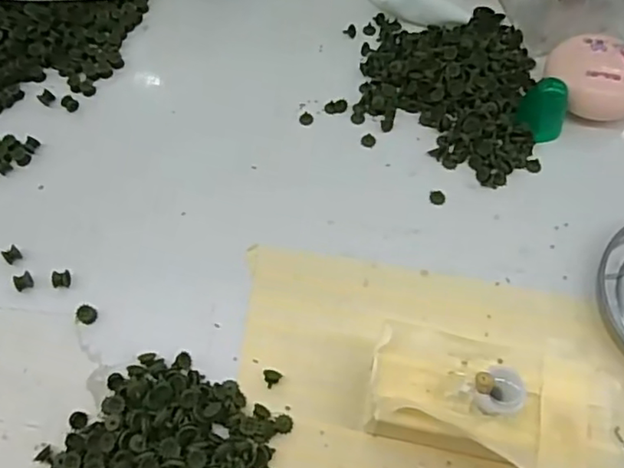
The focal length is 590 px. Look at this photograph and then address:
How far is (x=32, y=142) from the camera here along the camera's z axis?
29.5 centimetres

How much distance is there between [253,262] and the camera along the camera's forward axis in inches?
10.71

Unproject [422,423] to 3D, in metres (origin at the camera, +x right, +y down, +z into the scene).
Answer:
(0.038, 0.065, 0.212)

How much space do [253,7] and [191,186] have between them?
0.123 metres

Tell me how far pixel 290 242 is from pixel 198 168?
0.201 feet

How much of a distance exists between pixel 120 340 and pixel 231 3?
0.665 ft

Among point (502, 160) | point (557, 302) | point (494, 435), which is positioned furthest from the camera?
point (502, 160)

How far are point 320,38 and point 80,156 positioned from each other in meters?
0.146

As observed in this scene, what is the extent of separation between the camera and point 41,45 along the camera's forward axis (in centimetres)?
31.5

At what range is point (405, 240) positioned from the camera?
275 millimetres

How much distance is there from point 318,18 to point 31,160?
0.578ft

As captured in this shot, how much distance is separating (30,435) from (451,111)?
23.9cm

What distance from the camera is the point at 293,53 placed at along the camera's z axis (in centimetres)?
32.4

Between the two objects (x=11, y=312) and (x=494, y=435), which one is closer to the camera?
(x=494, y=435)

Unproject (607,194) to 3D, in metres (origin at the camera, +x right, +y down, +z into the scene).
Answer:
(0.136, -0.019, 0.279)

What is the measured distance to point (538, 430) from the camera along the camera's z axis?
0.208 m

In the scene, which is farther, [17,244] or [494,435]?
[17,244]

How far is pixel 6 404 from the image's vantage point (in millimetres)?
247

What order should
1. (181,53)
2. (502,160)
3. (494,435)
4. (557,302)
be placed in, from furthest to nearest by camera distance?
(181,53), (502,160), (557,302), (494,435)

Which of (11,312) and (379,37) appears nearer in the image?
(11,312)

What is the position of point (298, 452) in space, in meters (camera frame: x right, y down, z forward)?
(-0.005, 0.084, 0.236)

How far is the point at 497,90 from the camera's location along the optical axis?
301mm

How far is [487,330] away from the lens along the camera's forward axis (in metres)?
0.256
